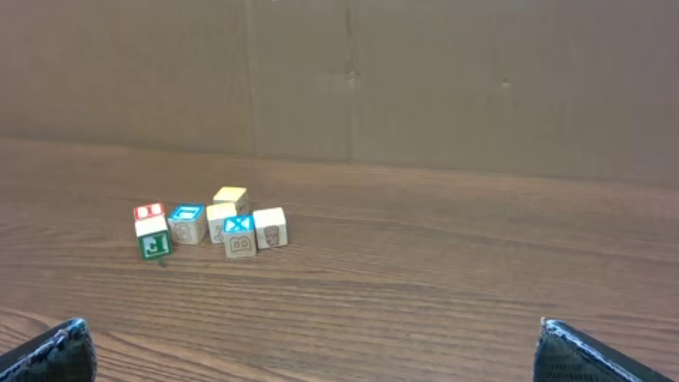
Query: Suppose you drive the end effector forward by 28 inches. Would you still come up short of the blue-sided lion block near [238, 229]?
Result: nope
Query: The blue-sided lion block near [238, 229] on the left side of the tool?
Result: yep
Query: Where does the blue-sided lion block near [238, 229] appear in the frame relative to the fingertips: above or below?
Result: above
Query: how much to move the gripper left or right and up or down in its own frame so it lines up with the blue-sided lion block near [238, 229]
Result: left: 2.9 inches, down: 6.4 inches
